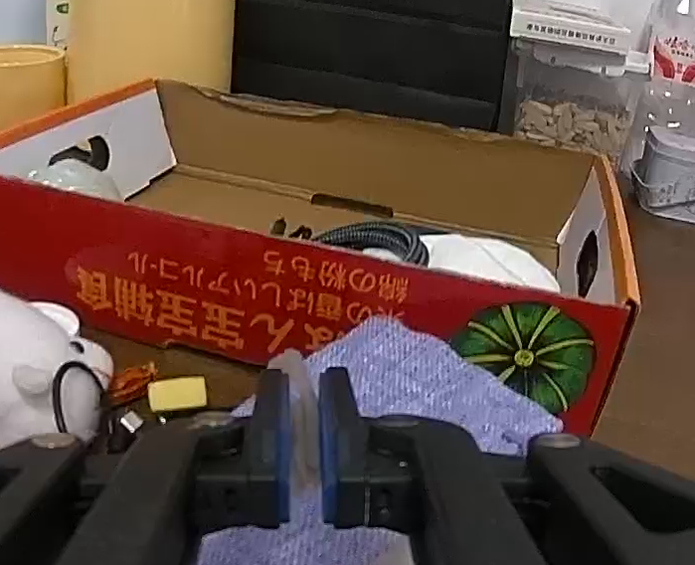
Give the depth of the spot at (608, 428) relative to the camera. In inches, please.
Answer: Close to 12.4 inches.
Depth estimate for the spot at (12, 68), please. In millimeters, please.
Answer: Roughly 524 millimeters from the viewpoint.
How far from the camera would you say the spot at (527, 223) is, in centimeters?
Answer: 49.2 centimeters or so.
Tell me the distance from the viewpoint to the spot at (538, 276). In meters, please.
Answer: Estimated at 0.350 meters.
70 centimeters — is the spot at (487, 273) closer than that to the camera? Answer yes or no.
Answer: yes
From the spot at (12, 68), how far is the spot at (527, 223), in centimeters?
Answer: 40.9 centimeters
